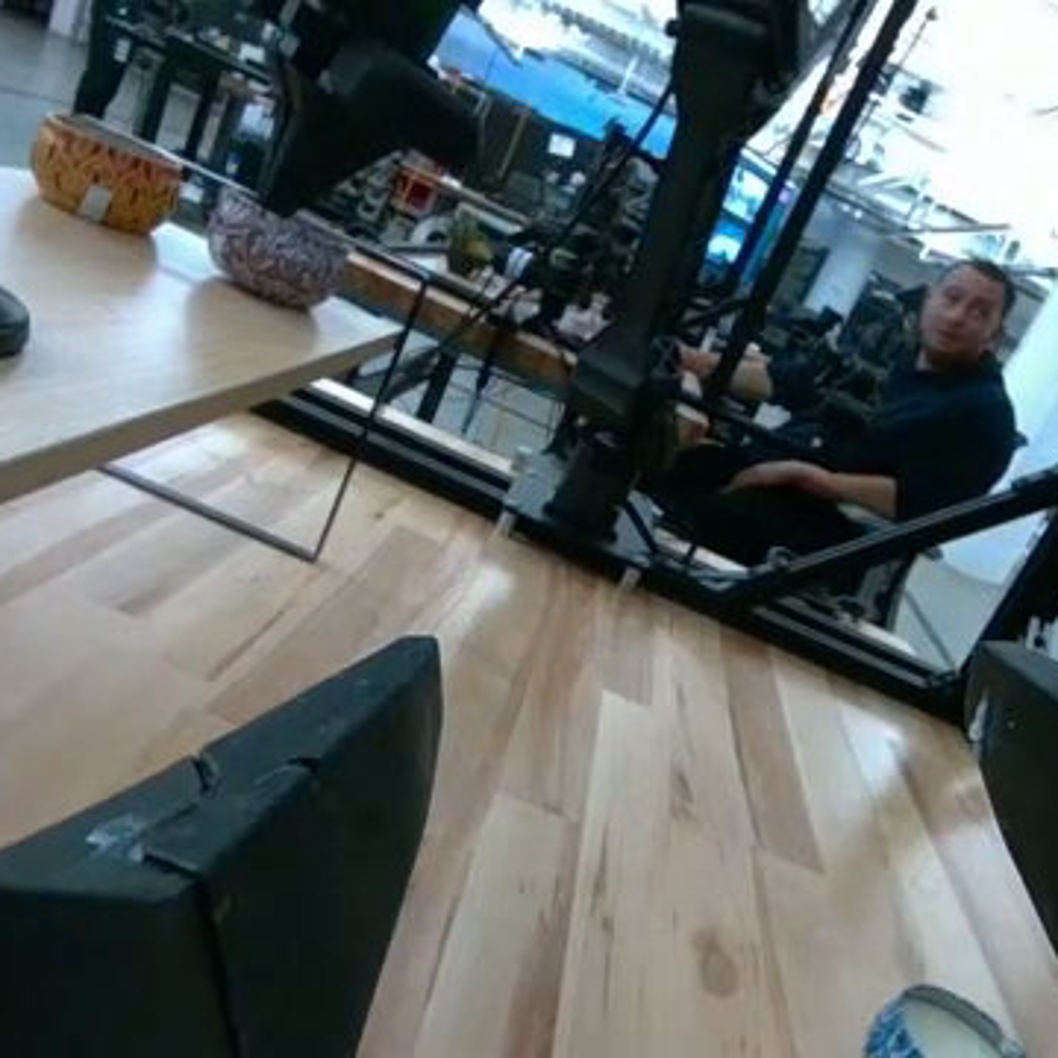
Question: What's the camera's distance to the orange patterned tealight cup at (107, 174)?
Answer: 16.8in.

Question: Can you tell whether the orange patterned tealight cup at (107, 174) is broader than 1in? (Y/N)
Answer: Y.

